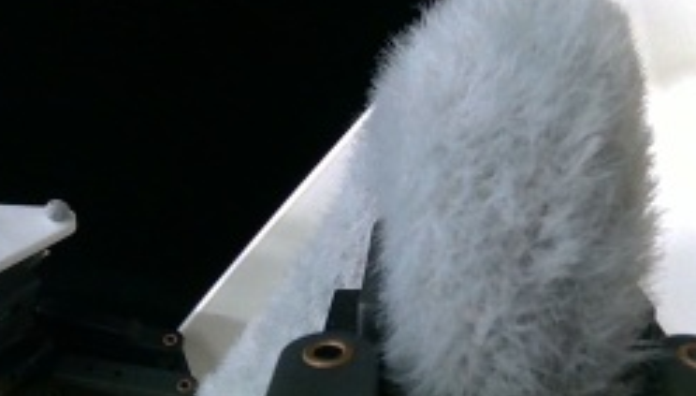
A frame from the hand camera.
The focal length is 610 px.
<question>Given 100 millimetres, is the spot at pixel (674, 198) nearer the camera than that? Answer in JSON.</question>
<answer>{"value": false}</answer>
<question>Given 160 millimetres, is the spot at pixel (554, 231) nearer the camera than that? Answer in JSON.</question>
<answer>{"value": true}</answer>
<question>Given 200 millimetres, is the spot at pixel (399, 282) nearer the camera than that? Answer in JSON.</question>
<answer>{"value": true}</answer>
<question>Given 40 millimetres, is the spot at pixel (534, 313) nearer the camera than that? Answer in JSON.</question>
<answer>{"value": false}</answer>
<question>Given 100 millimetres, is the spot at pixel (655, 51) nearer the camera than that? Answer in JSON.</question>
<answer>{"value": false}</answer>
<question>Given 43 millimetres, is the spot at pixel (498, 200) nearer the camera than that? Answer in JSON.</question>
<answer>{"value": false}</answer>
